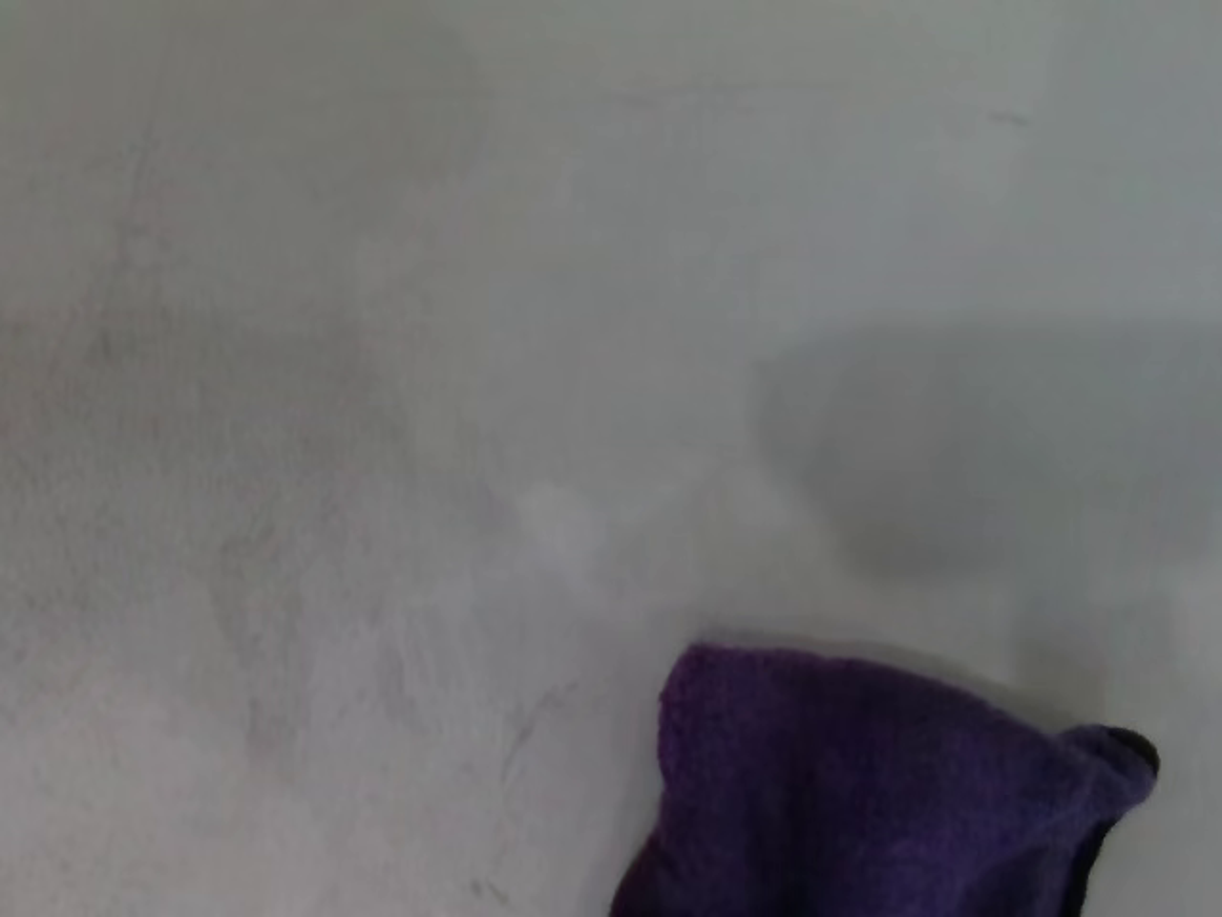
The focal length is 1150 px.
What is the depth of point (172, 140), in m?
0.225
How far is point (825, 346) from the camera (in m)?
0.228
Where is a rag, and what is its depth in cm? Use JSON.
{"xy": [879, 791], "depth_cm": 18.7}
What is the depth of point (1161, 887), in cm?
20.7
